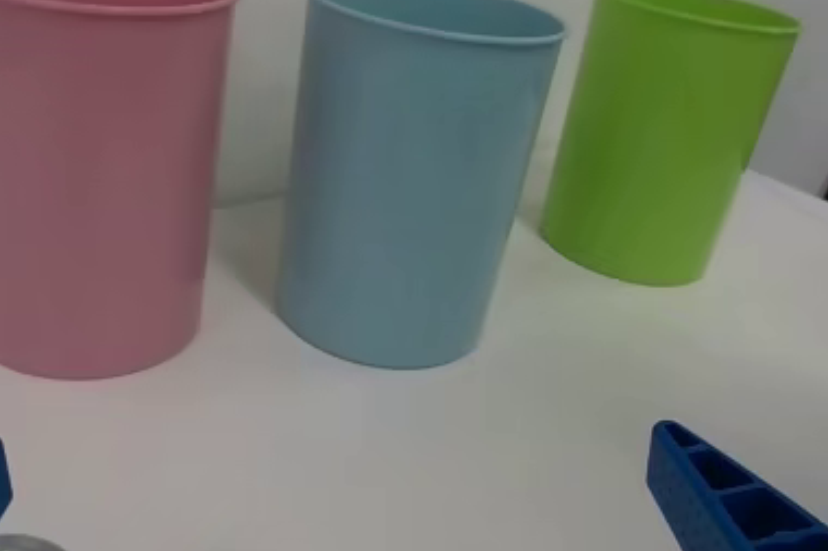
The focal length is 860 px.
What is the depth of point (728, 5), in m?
0.748
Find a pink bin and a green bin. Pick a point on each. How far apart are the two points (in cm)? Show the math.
Pink bin: at (88, 125), depth: about 43.4 cm
Green bin: at (661, 118), depth: about 66.2 cm
Difference across the image: about 37.9 cm
Depth difference = 66.2 - 43.4 = 22.8 cm
Straight-line distance = sqrt(difference across the image^2 + depth difference^2) = sqrt(37.9^2 + 22.8^2) = 44.2 cm
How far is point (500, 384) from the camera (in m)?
0.557
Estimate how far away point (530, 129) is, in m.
0.518
